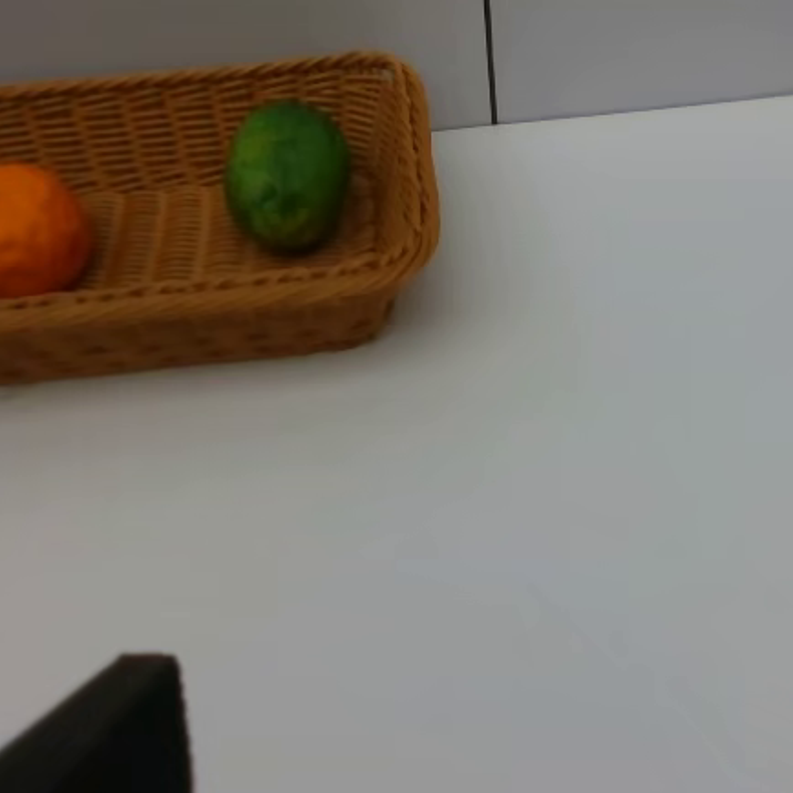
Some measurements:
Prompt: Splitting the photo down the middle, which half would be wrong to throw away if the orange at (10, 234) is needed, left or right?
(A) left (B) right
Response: (A)

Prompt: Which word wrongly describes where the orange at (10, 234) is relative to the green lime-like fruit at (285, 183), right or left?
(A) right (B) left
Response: (A)

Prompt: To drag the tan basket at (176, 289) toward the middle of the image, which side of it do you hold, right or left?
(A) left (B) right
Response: (B)

